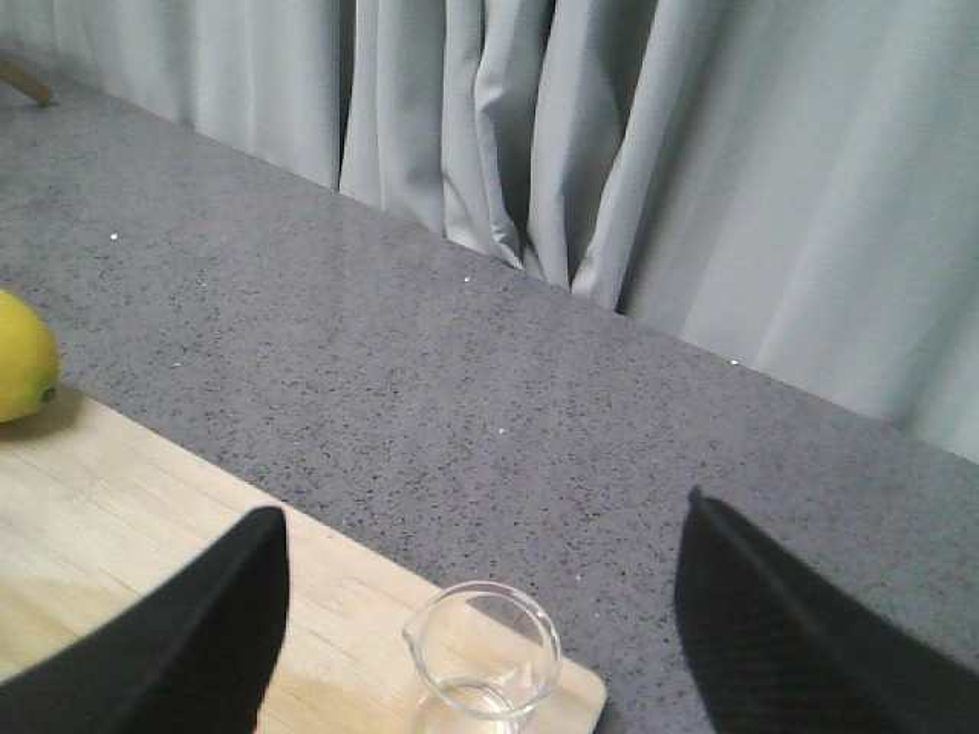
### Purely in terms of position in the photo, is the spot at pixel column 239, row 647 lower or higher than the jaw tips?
Lower

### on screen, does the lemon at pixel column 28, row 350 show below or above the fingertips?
Above

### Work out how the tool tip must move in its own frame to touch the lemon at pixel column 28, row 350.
Left by 21.3 centimeters / down by 5.2 centimeters / forward by 23.1 centimeters

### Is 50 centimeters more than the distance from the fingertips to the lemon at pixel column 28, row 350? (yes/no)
Yes

